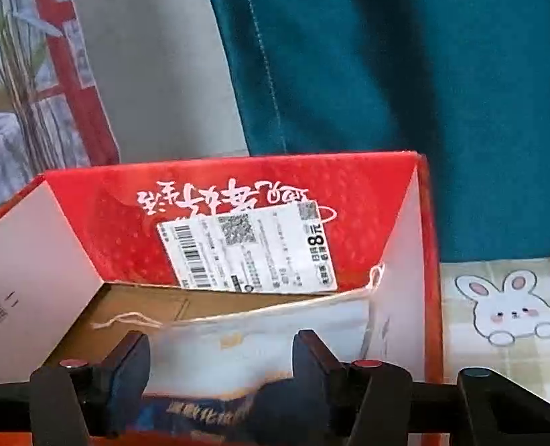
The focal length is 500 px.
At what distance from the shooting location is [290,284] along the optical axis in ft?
1.249

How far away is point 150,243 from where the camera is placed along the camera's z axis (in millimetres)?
397

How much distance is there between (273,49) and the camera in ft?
1.260

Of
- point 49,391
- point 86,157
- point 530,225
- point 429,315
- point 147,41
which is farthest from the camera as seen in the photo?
point 147,41

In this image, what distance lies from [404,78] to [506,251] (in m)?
0.182

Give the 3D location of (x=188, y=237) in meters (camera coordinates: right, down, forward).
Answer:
(-0.067, 0.011, 0.384)

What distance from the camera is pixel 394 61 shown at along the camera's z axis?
1.182 feet

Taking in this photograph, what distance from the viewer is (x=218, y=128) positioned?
201.4cm

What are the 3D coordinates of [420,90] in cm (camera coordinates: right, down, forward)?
(11.3, -10.1, 36.6)

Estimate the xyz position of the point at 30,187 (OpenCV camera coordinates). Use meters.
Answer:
(-0.200, -0.030, 0.376)

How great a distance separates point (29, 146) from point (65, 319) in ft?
1.829

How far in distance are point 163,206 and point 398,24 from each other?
0.225 meters

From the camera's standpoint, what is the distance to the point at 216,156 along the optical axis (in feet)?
6.787

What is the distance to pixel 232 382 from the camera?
12.42 inches

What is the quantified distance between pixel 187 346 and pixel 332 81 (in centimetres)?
23.4

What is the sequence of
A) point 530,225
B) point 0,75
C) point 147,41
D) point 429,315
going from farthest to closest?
point 147,41
point 0,75
point 530,225
point 429,315

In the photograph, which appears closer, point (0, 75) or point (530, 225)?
point (530, 225)

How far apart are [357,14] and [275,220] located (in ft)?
0.548

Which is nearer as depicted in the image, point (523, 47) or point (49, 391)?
point (49, 391)

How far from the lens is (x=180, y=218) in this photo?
0.377 meters

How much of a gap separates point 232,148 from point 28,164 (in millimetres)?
1283

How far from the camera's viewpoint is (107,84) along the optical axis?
191.9 cm

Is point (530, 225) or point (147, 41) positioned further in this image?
point (147, 41)
